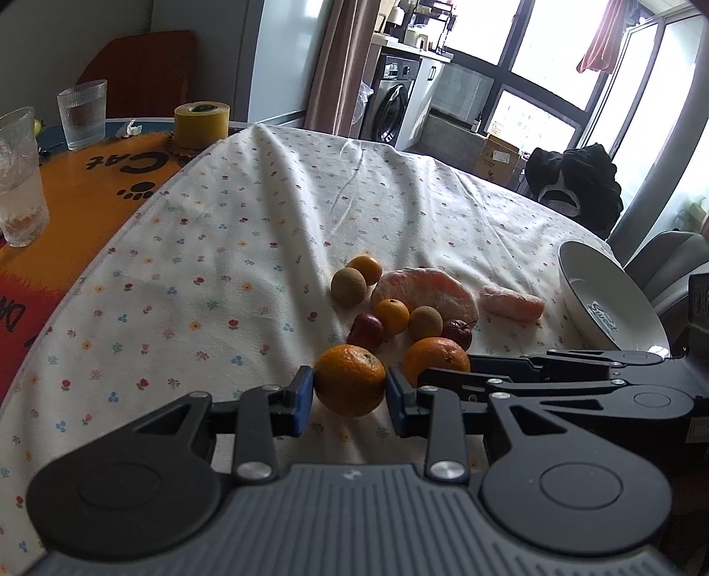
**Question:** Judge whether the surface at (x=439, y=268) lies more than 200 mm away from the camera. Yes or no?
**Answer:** yes

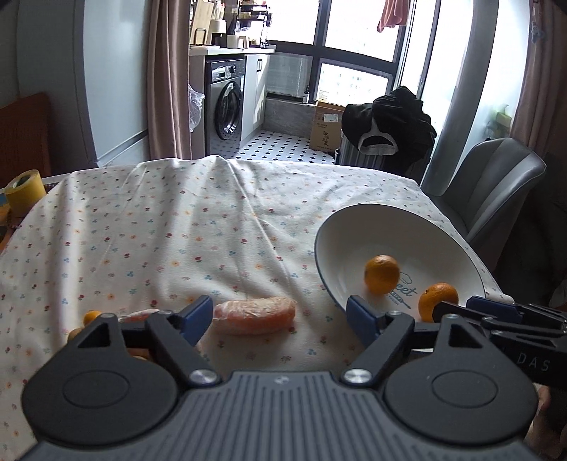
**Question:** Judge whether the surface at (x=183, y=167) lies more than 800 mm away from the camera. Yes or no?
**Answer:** no

